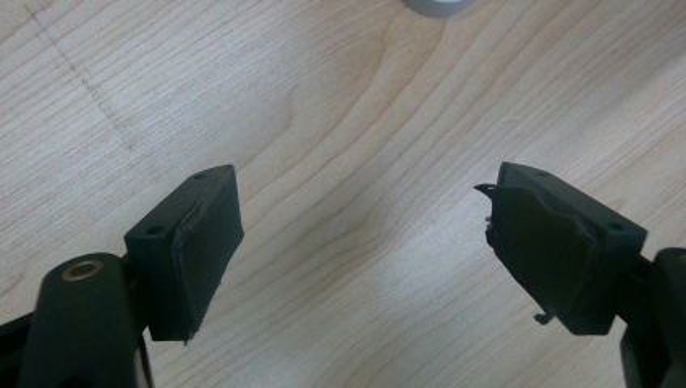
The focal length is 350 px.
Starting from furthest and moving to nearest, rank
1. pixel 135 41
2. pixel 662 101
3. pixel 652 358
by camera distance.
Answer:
pixel 662 101, pixel 135 41, pixel 652 358

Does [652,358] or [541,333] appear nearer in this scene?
[652,358]

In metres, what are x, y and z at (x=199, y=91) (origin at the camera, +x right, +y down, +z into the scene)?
(-0.063, -0.045, 0.153)

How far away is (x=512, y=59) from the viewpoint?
167 mm

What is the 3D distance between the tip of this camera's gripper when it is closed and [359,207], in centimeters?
5.1

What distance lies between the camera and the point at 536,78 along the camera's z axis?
0.550ft

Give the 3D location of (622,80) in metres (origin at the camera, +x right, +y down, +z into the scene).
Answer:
(0.138, -0.057, 0.172)

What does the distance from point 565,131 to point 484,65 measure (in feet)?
0.17

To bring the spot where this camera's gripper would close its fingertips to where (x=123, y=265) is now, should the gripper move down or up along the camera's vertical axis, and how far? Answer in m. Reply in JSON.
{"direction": "down", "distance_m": 0.019}

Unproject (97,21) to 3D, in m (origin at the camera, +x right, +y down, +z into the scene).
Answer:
(-0.105, -0.074, 0.149)

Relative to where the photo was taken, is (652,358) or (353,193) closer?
(652,358)

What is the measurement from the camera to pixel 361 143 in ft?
0.52

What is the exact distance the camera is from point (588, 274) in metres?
0.07

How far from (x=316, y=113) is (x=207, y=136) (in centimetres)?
4.8

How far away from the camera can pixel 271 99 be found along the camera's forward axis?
156mm

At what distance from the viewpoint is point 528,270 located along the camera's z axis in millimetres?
92

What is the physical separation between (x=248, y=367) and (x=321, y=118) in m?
0.11

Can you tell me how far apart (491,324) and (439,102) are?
0.10 meters

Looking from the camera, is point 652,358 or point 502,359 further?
point 502,359

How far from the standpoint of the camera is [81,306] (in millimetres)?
60

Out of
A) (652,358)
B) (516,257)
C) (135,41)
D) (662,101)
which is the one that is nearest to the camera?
(652,358)

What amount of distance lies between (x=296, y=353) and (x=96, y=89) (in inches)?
5.60

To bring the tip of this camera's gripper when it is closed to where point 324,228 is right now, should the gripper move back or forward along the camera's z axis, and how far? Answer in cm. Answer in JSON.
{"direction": "forward", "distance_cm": 4.8}

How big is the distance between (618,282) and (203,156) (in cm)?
14.7

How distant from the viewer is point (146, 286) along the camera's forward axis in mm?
72

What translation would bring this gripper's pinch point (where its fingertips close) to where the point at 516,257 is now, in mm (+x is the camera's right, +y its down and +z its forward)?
(43, 22, -11)

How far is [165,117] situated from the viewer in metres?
0.15
